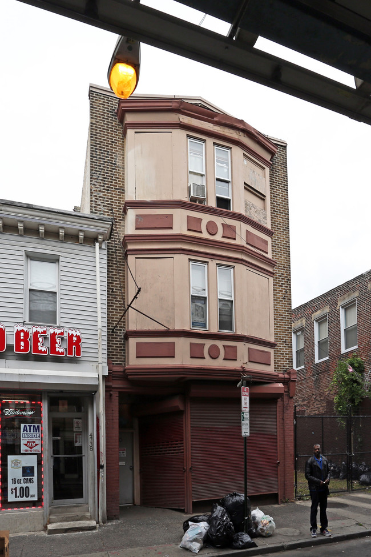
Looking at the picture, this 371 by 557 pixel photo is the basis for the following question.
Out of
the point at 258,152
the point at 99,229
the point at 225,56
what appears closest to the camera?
the point at 225,56

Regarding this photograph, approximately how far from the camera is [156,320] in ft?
47.8

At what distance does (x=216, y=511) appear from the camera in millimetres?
11414

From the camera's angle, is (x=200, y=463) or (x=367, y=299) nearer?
(x=200, y=463)

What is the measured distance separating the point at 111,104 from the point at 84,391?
7.95 metres

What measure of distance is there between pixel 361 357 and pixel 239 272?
30.1 feet

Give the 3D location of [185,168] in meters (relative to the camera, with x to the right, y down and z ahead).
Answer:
(-0.01, -2.97, 15.47)

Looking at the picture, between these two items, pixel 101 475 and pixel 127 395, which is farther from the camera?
pixel 127 395

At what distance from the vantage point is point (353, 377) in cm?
2206

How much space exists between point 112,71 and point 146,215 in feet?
36.6

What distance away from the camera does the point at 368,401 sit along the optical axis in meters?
21.6

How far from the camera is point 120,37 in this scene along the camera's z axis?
12.6 ft

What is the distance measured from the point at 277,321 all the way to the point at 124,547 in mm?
8777

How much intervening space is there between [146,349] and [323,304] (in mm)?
13564

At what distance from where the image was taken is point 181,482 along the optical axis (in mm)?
14570

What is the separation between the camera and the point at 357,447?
21.5 meters

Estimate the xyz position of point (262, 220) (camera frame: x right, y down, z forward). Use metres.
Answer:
(2.34, -1.75, 17.38)

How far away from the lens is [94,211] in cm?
1521

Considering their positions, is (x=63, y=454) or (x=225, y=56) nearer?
(x=225, y=56)

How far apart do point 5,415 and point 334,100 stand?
10869 millimetres

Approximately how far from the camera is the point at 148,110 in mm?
15453

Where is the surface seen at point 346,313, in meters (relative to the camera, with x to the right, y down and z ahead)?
(6.78, 1.46, 24.11)

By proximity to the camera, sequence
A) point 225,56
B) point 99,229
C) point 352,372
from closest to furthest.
1. point 225,56
2. point 99,229
3. point 352,372
